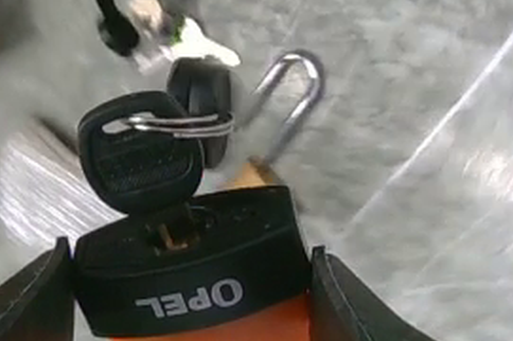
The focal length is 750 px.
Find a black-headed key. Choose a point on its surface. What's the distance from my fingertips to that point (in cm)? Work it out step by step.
Where the fingertips would meet: pixel (191, 266), depth ~ 14.9 cm
Black-headed key: pixel (142, 173), depth ~ 14.2 cm
Forward = object depth - fingertip depth = 14.2 - 14.9 = -0.7 cm
Right of the fingertips ~ -0.9 cm
Down from the fingertips ~ -1.9 cm
Straight-line distance = sqrt(forward**2 + right**2 + down**2) = sqrt((-0.7)**2 + (-0.9)**2 + (-1.9)**2) = 2.2 cm
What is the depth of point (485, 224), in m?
0.273
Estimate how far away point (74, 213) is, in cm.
42.0
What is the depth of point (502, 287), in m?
0.273
